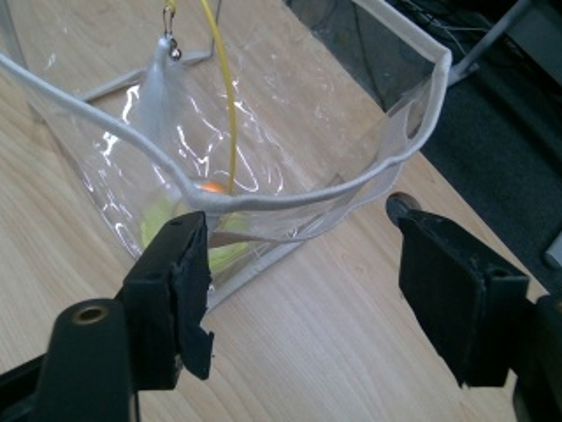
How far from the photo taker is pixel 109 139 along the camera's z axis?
368mm

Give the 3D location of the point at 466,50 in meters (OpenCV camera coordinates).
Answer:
(0.842, -0.731, 1.741)

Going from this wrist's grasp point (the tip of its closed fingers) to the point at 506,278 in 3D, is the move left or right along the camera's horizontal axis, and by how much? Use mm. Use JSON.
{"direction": "right", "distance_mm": 33}

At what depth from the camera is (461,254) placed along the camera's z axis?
0.253ft

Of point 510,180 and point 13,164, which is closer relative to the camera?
point 13,164

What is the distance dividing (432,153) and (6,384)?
154.2cm

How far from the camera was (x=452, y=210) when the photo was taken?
18.30 inches

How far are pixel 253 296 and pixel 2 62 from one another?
259mm

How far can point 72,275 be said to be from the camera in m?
0.312

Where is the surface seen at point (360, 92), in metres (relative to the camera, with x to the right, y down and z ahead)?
(0.103, -0.153, 0.496)

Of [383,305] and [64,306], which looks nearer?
[64,306]

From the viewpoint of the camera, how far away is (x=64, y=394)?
49mm

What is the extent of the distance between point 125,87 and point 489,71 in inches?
72.25

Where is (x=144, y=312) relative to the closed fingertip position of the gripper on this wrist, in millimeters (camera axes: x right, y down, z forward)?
(-31, 12, -44)

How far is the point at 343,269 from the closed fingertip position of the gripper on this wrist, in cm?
28.8

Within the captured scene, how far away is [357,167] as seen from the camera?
44.6 centimetres

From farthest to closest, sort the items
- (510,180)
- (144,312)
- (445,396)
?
1. (510,180)
2. (445,396)
3. (144,312)

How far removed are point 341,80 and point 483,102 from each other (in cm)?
144.0

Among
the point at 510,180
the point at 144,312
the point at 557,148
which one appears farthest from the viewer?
the point at 557,148

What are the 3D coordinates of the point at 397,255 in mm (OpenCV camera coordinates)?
(126, 49, 416)

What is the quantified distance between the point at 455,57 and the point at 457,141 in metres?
0.475

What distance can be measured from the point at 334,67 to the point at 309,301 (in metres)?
0.307

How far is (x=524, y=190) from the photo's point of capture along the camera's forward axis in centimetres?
150.4

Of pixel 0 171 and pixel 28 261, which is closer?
pixel 28 261

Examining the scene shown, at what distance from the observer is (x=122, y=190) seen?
0.352 m

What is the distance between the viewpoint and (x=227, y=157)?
39.9 cm

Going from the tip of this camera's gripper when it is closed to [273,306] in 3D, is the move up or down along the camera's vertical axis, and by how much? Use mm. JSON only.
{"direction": "down", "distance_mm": 82}
